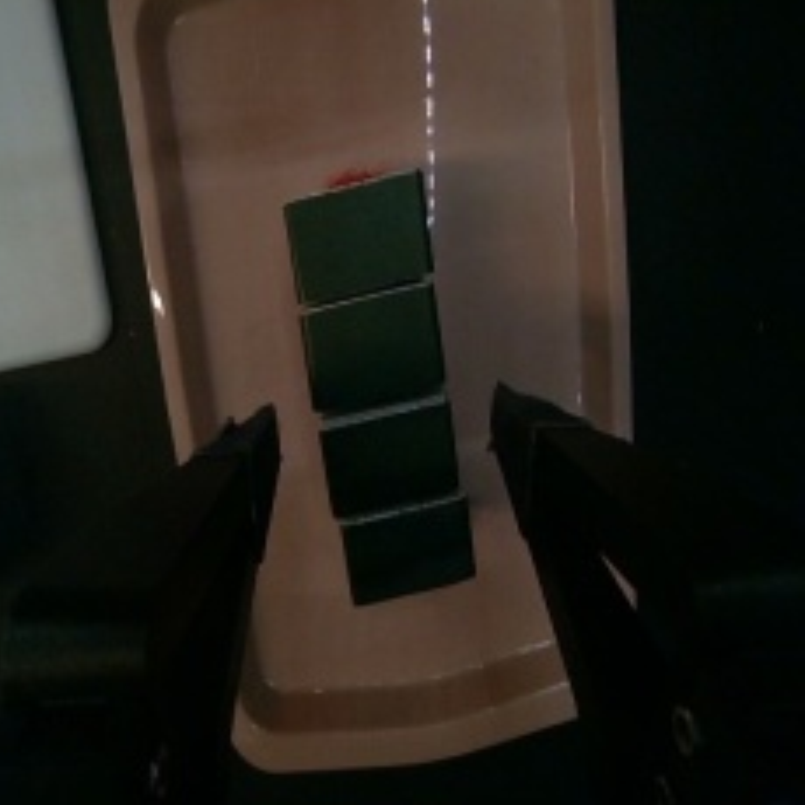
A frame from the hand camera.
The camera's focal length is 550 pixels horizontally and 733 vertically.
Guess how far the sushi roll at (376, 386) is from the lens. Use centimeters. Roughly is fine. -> The sushi roll at (376, 386) has a depth from the camera of 15cm.
